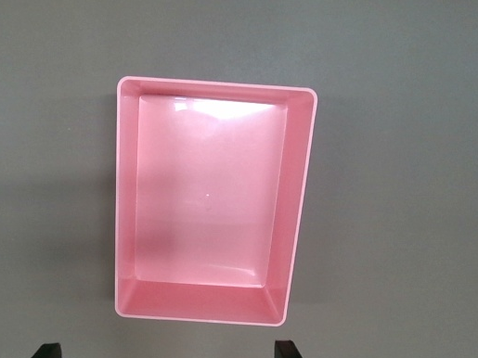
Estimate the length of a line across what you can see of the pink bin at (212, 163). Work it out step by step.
True size: about 32.2 cm
Edges: (202, 321), (217, 82)
Apparent size = sqrt((217 - 202)^2 + (321 - 82)^2) = 239 px
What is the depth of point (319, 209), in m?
0.562
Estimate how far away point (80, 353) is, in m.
0.638
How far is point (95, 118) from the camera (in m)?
0.532
